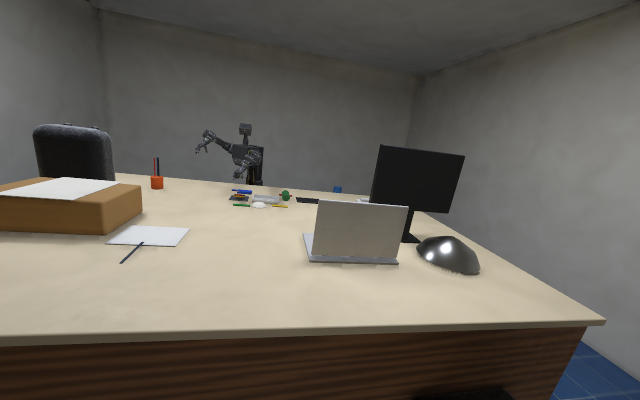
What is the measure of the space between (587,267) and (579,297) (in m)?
0.30

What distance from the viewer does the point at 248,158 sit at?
2.01 metres

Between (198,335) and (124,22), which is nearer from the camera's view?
(198,335)

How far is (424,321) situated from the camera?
91.6 cm

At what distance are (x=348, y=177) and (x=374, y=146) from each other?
90.9cm

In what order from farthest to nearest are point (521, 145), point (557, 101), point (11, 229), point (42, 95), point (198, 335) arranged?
point (42, 95)
point (521, 145)
point (557, 101)
point (11, 229)
point (198, 335)

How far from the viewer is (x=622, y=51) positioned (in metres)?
2.15

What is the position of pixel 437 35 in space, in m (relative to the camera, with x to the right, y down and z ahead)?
(1.581, -2.214, 3.235)

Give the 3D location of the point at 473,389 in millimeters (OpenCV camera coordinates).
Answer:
(714, 881, 1118)

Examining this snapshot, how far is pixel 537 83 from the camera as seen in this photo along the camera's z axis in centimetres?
283.5

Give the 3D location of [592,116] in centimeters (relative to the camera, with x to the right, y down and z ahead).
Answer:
(262.6, -80.5, 231.6)

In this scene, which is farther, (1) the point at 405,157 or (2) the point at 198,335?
(1) the point at 405,157

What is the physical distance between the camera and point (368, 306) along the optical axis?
0.95 m

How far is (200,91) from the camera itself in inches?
179.40

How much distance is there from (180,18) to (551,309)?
5.55 meters

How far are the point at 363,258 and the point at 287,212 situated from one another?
0.80 m

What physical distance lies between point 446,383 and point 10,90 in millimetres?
4950

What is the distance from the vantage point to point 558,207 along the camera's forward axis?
8.291ft

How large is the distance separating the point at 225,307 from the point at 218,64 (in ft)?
16.11

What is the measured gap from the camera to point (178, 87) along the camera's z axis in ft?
14.69

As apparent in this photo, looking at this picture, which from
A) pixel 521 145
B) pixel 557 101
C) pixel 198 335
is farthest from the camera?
pixel 521 145

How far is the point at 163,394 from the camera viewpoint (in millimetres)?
822

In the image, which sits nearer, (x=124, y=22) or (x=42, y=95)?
(x=42, y=95)
